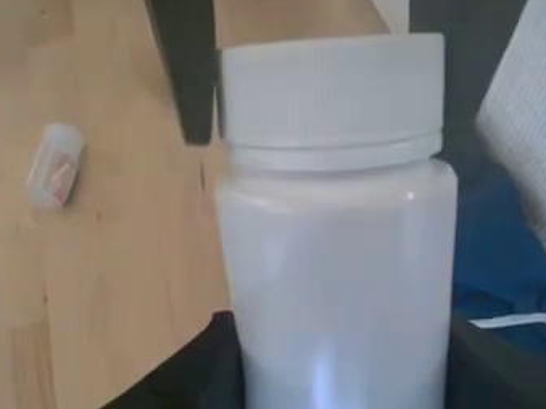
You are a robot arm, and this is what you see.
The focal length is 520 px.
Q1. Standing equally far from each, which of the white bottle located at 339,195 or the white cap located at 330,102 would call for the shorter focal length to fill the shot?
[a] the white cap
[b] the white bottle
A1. [b] the white bottle

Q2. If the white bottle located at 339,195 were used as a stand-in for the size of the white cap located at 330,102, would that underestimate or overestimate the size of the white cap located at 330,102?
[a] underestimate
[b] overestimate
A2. [b] overestimate

